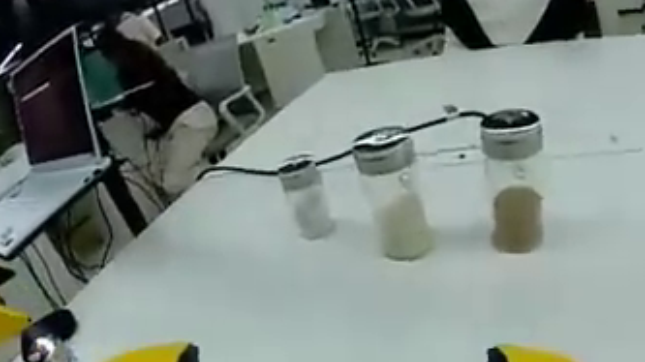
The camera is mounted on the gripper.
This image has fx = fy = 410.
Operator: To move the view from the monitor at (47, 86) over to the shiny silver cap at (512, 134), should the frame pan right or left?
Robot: right
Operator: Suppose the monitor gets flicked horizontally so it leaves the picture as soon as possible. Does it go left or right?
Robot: left
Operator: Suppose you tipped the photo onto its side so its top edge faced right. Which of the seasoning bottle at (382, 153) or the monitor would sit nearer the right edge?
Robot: the monitor
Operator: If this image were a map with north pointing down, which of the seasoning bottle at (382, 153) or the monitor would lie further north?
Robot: the seasoning bottle
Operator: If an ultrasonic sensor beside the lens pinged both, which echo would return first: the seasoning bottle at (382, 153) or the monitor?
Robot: the seasoning bottle
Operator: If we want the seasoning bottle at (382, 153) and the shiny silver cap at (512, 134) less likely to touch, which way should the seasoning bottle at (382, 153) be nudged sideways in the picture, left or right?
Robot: left
